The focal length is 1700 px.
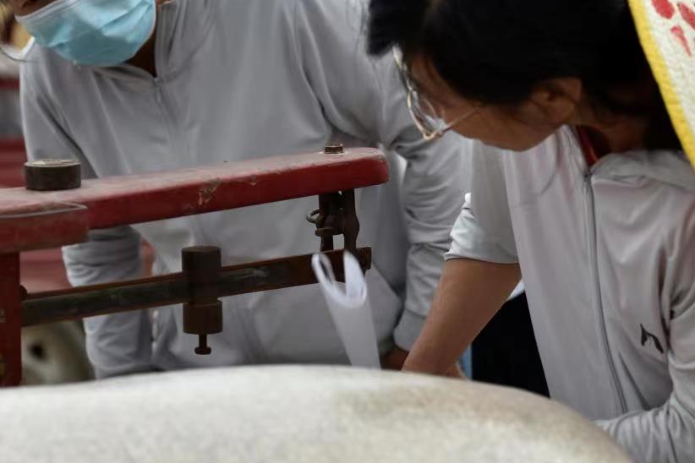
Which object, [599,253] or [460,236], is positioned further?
[460,236]

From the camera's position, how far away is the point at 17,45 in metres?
5.46

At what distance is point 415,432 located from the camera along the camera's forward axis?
1.25m

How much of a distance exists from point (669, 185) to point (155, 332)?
0.97m

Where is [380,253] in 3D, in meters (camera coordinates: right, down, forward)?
(0.04, 0.03, 2.22)

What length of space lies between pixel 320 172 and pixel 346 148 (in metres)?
0.27

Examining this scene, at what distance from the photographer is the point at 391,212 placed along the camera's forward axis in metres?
2.23

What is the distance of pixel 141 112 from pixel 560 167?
2.54ft

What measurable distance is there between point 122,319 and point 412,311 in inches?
14.9

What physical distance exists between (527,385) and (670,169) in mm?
1068

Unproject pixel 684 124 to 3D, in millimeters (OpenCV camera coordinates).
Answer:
(255, -81, 1307)

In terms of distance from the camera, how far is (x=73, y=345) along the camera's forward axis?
433 cm

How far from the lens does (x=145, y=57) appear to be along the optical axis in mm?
2146

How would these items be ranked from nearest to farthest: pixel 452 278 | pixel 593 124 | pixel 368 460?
pixel 368 460
pixel 593 124
pixel 452 278

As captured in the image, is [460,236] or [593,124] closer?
[593,124]

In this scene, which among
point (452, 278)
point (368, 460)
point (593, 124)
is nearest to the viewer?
point (368, 460)

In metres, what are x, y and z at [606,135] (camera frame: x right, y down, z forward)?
(0.22, -0.08, 1.47)

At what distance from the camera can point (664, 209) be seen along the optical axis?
1.43 m

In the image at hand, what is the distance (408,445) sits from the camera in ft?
4.06

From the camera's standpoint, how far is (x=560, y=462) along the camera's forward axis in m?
1.27

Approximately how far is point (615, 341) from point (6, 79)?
10.5 feet

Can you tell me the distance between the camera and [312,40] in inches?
84.8

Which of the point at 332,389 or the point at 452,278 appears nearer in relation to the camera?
the point at 332,389
